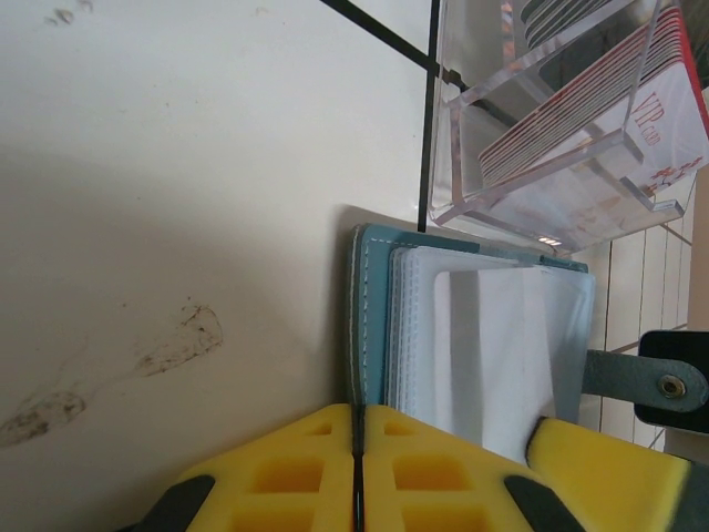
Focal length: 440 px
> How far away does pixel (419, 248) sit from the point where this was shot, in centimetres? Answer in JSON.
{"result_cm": 10.0}
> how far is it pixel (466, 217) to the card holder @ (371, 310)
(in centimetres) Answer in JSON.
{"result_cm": 5.4}
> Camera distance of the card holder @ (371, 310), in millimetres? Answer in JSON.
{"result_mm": 94}
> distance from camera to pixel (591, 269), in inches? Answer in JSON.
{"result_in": 9.2}
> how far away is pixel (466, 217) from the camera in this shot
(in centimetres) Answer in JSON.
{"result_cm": 13.2}
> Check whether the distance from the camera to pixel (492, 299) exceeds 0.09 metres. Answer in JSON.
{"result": true}
